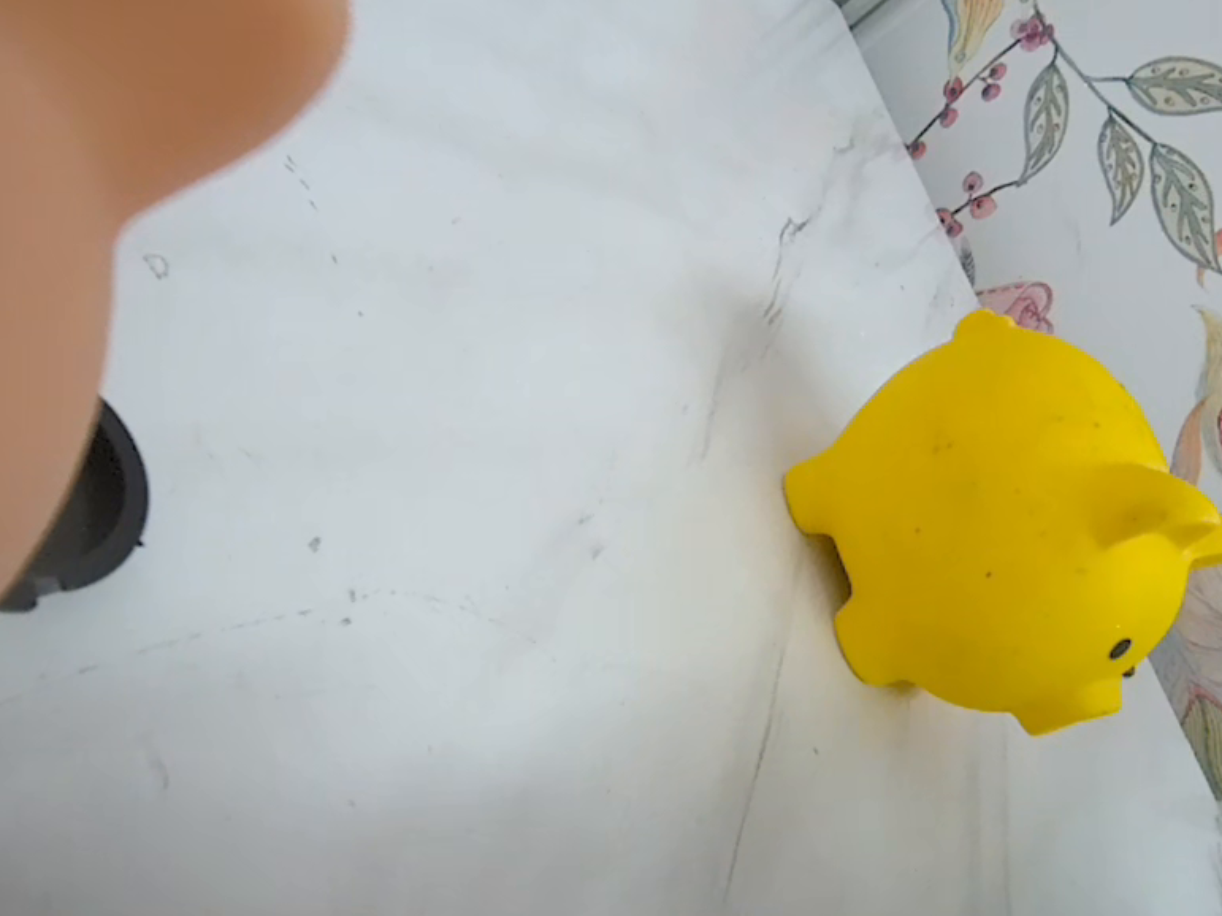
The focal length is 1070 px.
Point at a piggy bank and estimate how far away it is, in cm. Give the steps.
Location: (1004, 511)
Opposite edges: (859, 676), (1143, 416)
Span in the image = sqrt((1143 - 859)^2 + (676 - 416)^2) = 385 px
Actual span: about 10.9 cm
Depth = focal length * actual span / span in the image = 1070 * 10.9 / 385 = 30.3 cm
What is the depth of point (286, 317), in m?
0.20
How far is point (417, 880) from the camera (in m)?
0.17
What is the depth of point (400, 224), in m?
0.24
